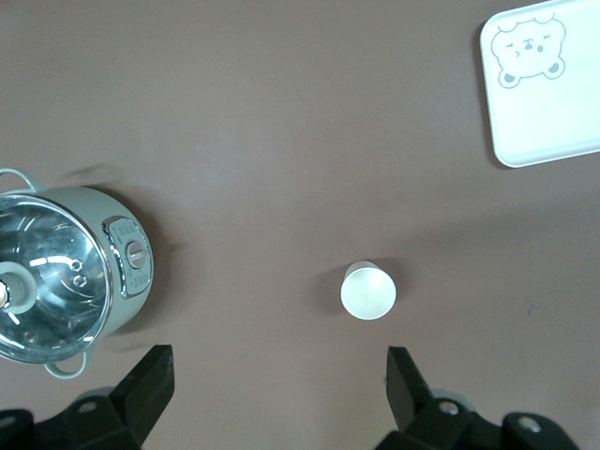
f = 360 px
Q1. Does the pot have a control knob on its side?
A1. Yes, it does.

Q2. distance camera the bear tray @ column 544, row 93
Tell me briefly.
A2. Maybe 53.1 cm.

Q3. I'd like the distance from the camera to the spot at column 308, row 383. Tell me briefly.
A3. Roughly 63.1 cm.

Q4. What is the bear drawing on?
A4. The bear drawing is on the white tray.

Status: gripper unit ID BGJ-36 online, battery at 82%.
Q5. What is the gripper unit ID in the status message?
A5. The gripper unit ID is BGJ-36.

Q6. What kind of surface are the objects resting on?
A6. A plain grayish-brown surface

